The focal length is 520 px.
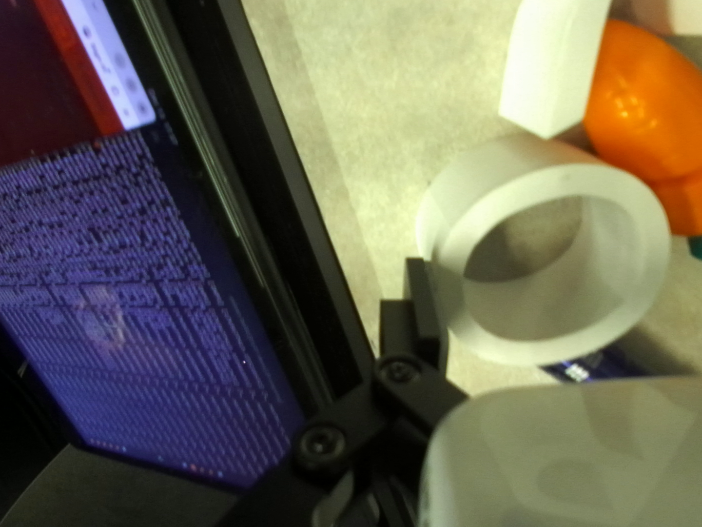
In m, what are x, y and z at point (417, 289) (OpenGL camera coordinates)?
(0.017, -0.007, -0.130)

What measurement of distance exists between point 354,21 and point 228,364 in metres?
0.13

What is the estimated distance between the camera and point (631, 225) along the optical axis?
14.6cm

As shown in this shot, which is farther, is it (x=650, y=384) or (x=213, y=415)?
(x=213, y=415)

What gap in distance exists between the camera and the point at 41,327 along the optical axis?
24.4 centimetres

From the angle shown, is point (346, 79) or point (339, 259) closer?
point (346, 79)

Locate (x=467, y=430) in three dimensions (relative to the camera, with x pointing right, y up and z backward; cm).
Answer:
(1.7, -2.5, -7.6)

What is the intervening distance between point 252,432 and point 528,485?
165 mm

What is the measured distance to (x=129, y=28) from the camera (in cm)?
13.9

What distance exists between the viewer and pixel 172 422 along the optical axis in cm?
24.0

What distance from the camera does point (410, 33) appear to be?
0.518 feet

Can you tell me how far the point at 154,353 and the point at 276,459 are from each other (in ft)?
0.22

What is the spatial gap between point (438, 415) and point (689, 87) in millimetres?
112

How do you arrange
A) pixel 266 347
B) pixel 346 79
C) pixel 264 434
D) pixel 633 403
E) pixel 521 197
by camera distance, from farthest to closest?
pixel 264 434
pixel 266 347
pixel 346 79
pixel 521 197
pixel 633 403

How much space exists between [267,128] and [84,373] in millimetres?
164

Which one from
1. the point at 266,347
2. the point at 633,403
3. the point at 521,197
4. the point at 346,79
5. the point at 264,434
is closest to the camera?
the point at 633,403

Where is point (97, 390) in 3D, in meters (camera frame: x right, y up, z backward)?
(-0.124, -0.062, -0.257)

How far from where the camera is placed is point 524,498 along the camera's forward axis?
6.7cm

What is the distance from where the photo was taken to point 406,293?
5.34 inches

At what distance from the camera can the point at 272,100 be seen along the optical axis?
0.16 meters

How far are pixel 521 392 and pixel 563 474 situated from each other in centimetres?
1.5

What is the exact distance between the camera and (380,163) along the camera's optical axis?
173mm
